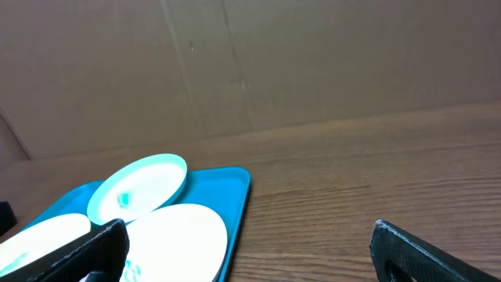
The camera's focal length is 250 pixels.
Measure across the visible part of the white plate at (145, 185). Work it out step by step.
Physical span ≈ 18.5 cm
Edge pixels: (88, 212), (186, 166)
Apparent span = sqrt((186 - 88)^2 + (212 - 166)^2) = 108 px
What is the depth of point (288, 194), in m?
0.396
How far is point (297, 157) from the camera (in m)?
0.487
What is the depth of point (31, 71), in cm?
73.1
